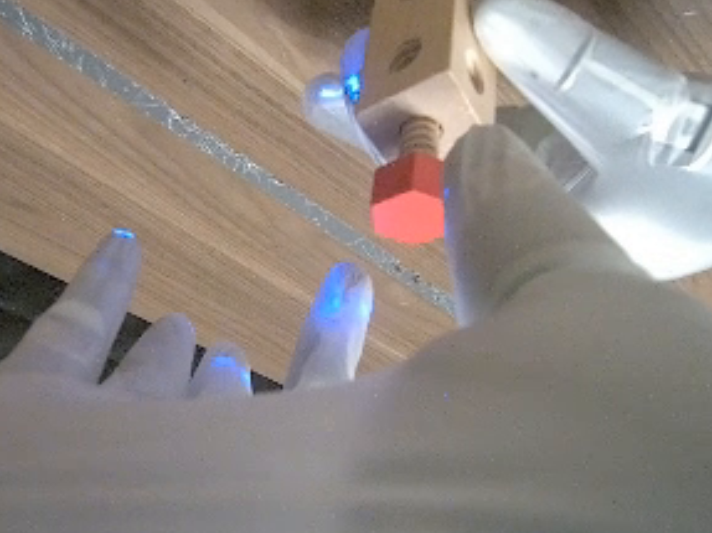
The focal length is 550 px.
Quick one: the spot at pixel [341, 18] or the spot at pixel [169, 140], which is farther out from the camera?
the spot at pixel [169, 140]
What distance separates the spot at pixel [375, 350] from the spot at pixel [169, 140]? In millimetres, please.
about 315 mm
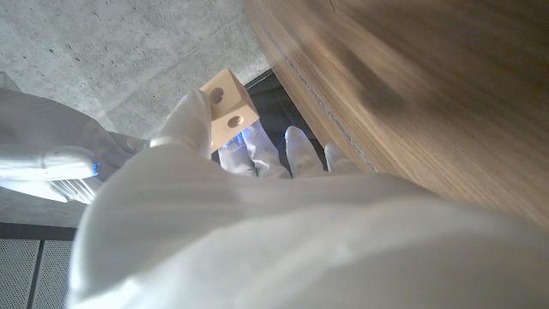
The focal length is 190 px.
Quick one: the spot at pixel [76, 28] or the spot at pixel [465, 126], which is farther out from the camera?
the spot at pixel [76, 28]
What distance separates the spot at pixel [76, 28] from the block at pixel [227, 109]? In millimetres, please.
about 788 mm
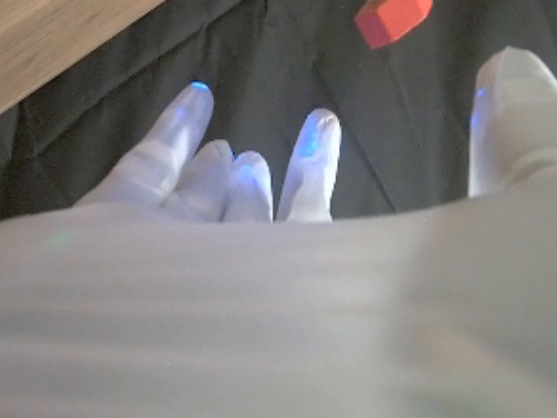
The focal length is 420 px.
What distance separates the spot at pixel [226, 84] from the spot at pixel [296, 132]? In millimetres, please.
about 118 mm
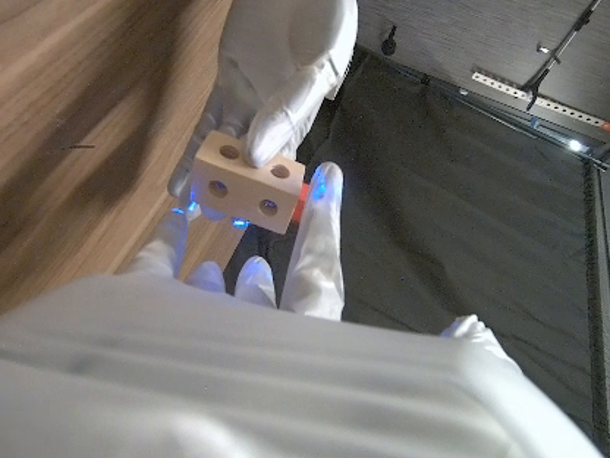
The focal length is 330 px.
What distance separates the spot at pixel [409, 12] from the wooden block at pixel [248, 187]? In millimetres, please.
about 2176 mm
